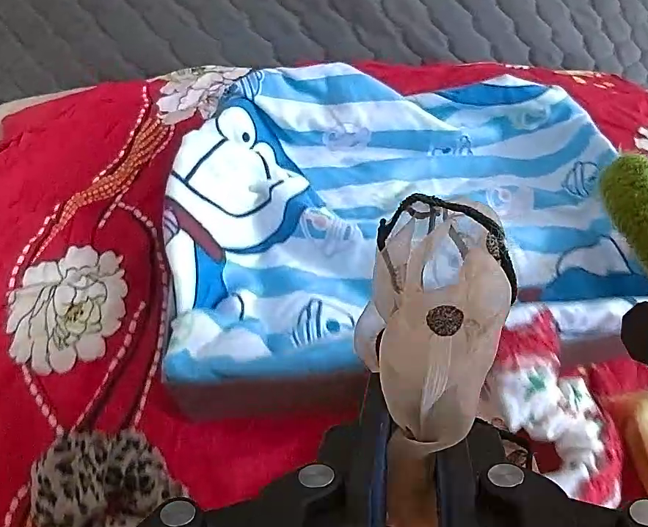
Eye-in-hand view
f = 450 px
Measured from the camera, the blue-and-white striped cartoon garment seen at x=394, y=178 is 12.9 inches away.
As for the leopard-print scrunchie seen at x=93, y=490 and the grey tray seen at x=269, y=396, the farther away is the grey tray.
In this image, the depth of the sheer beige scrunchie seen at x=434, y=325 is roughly 3.7 inches.
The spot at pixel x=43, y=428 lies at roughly 7.6 inches from the camera.
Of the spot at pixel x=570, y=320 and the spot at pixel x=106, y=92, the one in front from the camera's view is the spot at pixel x=570, y=320.
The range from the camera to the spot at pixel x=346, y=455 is 3.5 inches.
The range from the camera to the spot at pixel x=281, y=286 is 10.0 inches.
